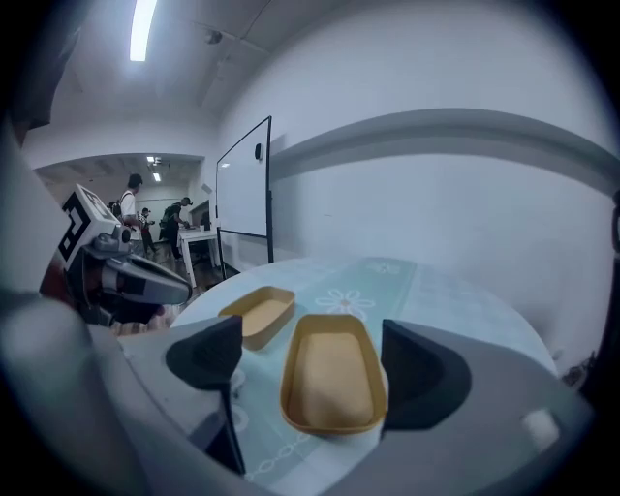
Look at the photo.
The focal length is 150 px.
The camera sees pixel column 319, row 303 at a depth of 0.38 metres.
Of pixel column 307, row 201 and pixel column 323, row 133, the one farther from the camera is pixel column 307, row 201.
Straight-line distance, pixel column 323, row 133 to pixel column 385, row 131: 0.37 metres.
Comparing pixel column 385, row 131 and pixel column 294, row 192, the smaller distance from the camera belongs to pixel column 385, row 131.
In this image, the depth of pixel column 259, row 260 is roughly 1.73 metres.
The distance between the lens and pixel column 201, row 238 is 1.79 metres.
